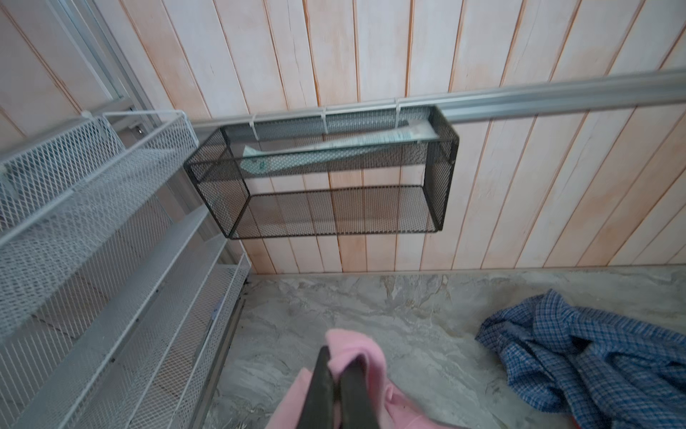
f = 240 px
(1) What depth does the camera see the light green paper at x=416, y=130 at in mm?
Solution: 311 mm
